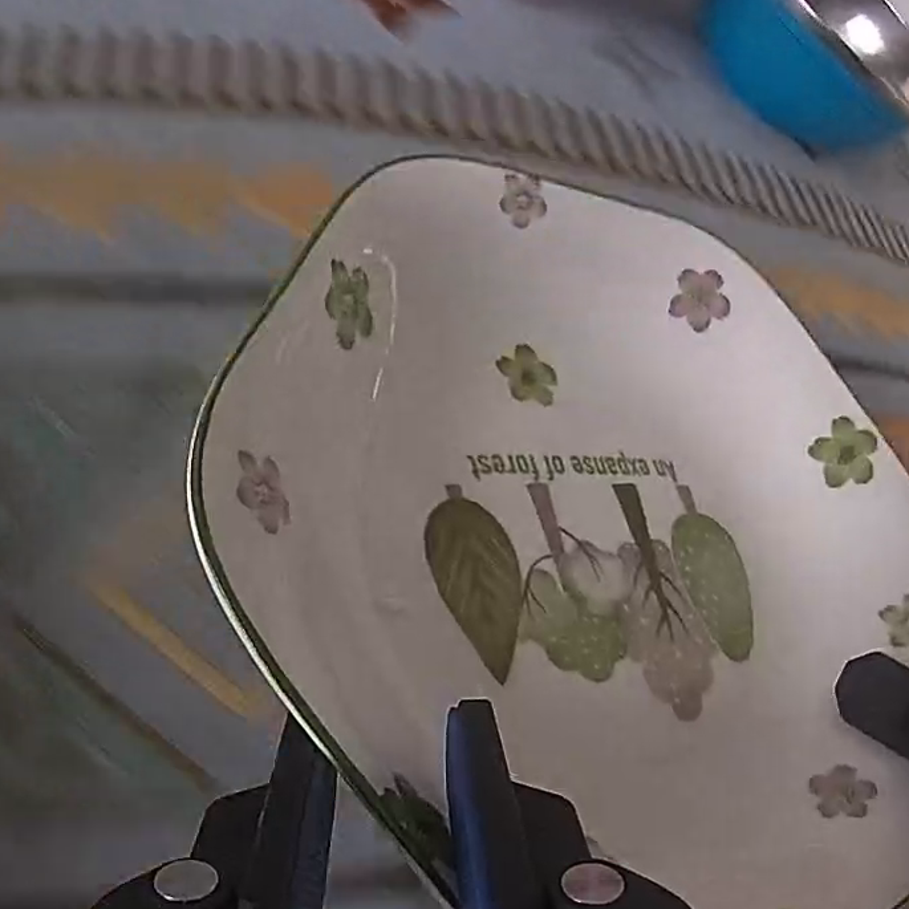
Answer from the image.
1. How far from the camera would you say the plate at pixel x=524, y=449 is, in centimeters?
Approximately 17.9 centimeters
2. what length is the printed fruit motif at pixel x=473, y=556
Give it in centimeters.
Approximately 3.5 centimeters
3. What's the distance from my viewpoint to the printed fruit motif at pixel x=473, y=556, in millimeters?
Approximately 162 millimeters
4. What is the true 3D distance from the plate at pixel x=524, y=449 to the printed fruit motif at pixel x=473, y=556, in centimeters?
Approximately 3.1 centimeters
